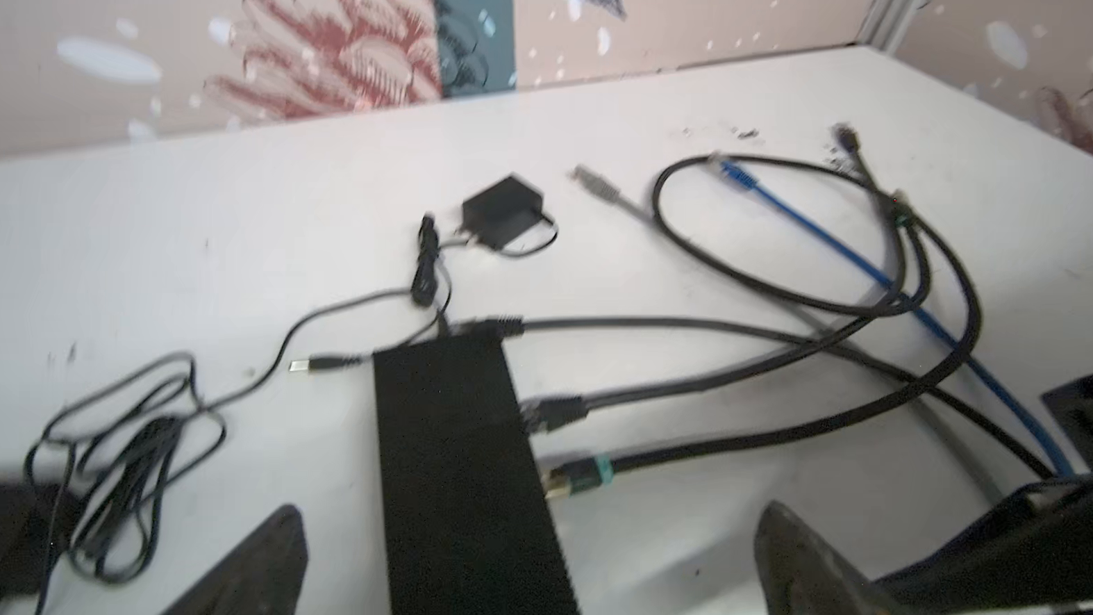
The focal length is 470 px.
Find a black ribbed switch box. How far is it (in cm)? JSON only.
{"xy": [485, 614], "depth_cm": 16.6}
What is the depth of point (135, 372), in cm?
25.0
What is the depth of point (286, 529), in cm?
8.8
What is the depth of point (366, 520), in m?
0.21
